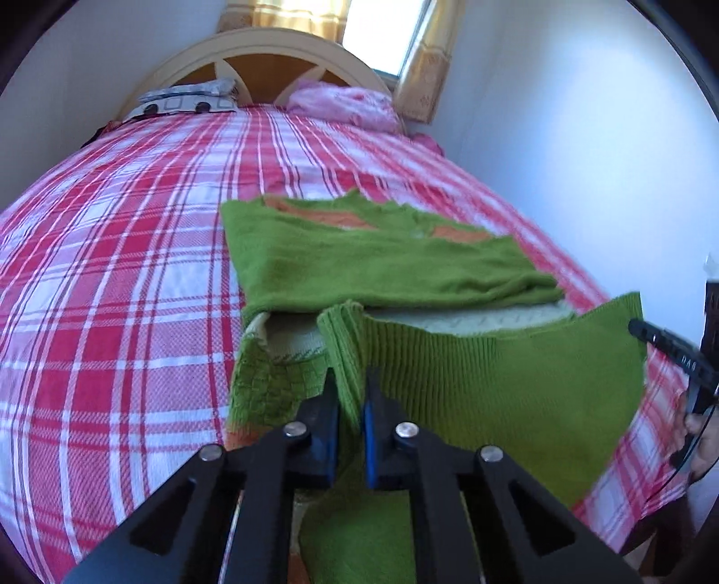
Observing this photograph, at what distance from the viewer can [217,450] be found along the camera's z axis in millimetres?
63

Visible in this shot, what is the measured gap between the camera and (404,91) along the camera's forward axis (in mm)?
1338

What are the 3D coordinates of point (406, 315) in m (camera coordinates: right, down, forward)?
(0.043, 0.007, 0.219)

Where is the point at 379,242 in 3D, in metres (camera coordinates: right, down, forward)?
(0.028, -0.066, 0.279)

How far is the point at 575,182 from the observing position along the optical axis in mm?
1080

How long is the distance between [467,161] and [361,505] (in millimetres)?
2317

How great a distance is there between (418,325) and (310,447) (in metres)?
0.157

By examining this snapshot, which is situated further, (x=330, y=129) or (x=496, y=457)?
(x=330, y=129)

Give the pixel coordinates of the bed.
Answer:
[112,278]

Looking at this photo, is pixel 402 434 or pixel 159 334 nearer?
pixel 402 434

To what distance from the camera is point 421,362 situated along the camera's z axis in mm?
167

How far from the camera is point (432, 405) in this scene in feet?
0.517

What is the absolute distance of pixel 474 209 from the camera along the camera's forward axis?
52.4cm

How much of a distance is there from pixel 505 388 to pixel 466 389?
3.6 centimetres

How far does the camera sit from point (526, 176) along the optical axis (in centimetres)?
138.9

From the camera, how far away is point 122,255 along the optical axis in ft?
0.642

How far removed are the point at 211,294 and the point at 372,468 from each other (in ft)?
0.593

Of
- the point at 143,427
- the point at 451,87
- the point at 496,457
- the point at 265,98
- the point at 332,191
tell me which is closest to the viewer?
the point at 496,457
